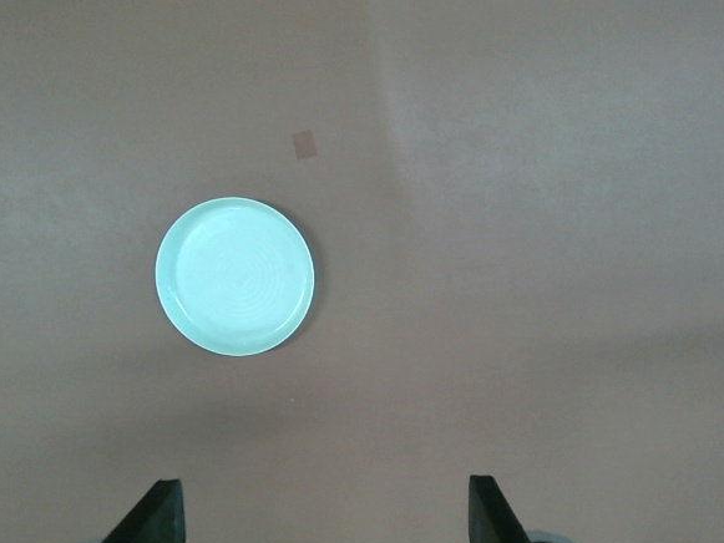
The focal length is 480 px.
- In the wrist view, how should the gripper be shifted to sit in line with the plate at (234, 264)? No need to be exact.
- left by 5 inches / up by 3 inches
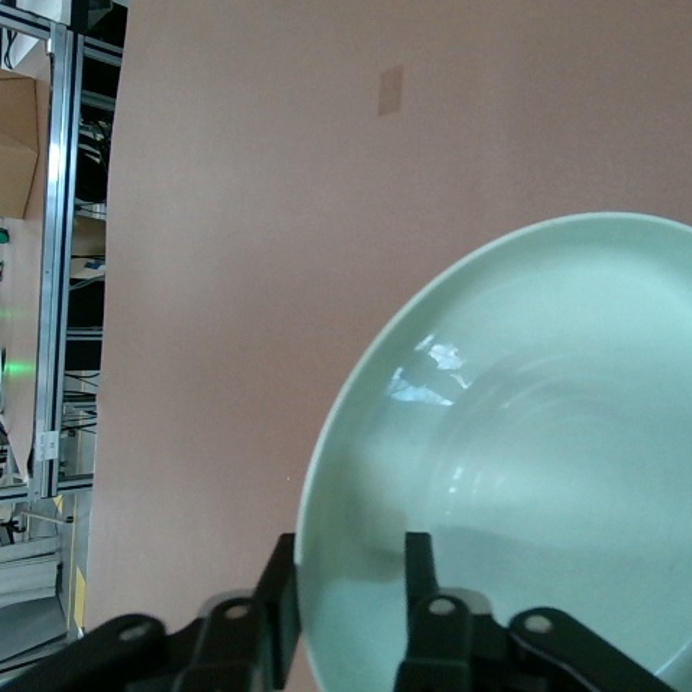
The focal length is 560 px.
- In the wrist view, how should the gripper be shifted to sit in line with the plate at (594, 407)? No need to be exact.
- right by 3 inches / up by 2 inches
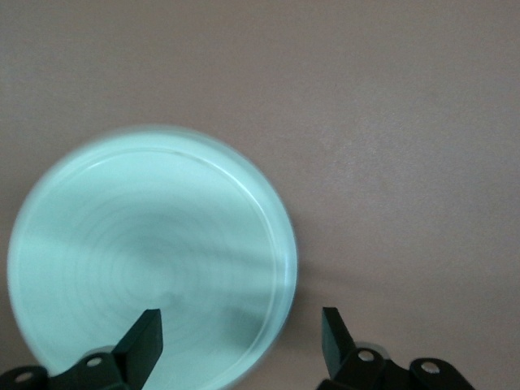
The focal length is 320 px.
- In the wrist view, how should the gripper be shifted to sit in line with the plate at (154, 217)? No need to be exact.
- left by 2 inches / up by 2 inches
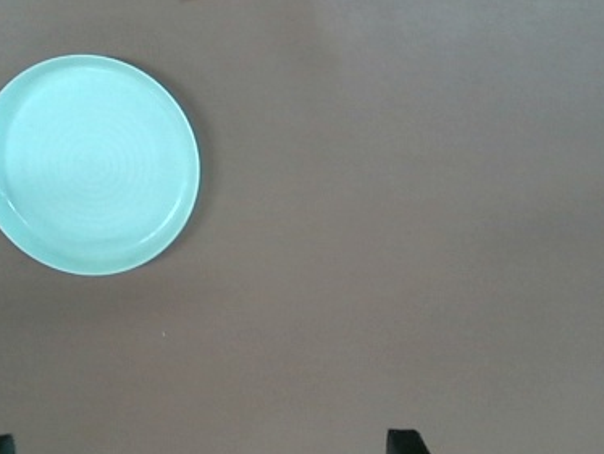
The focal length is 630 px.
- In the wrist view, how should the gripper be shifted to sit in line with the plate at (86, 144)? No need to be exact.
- left by 5 inches / up by 3 inches
